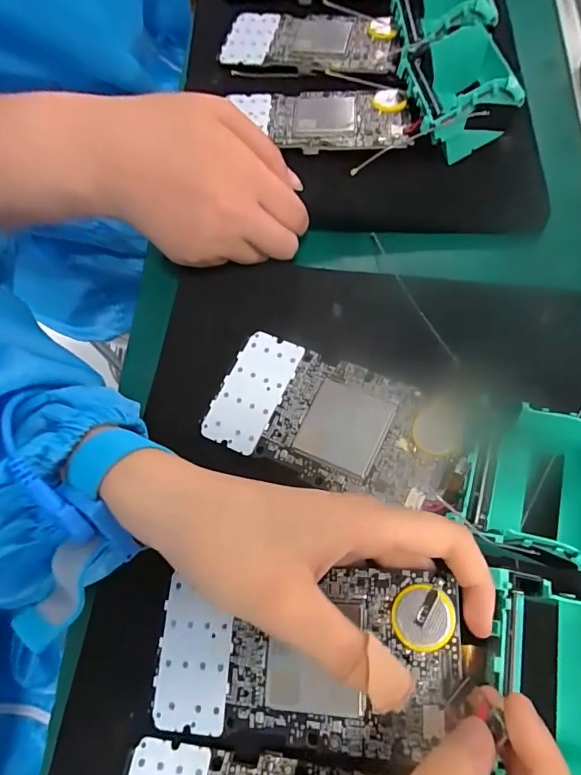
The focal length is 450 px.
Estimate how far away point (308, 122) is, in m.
0.300
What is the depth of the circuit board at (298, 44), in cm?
33.8
